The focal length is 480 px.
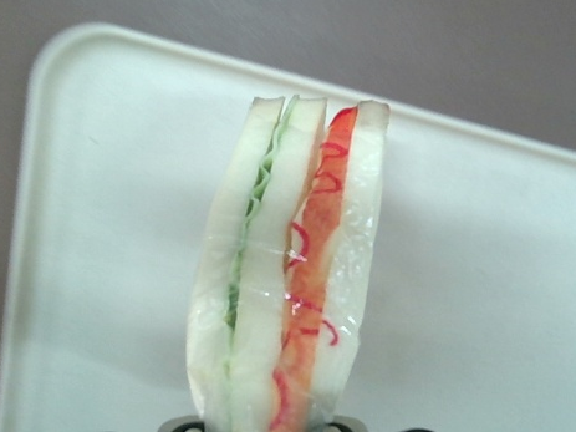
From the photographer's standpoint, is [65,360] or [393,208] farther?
[65,360]

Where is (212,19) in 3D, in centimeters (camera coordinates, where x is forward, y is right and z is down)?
(22.2, -3.4, -8.8)

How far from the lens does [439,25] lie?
21.8 cm

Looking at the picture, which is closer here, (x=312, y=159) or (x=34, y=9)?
(x=312, y=159)

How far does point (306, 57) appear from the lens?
0.22 metres

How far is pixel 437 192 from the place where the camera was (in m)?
0.23

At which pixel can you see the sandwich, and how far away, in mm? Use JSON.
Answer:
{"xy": [284, 298], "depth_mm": 119}

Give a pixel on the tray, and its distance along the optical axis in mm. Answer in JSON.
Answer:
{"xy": [528, 308], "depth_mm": 241}

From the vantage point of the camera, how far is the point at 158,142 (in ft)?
0.77

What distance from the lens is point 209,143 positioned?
0.762 feet

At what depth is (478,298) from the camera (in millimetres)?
240

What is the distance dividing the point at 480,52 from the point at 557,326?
5.66 inches

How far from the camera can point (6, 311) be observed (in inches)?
10.05

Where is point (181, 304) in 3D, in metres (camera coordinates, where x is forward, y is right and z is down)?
(0.250, -0.055, 0.046)

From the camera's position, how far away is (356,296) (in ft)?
0.40

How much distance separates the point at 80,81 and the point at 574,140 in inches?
9.17

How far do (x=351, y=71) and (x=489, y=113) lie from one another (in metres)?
0.07

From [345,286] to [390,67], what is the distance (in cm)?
13.7

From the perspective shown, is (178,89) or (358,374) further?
(358,374)
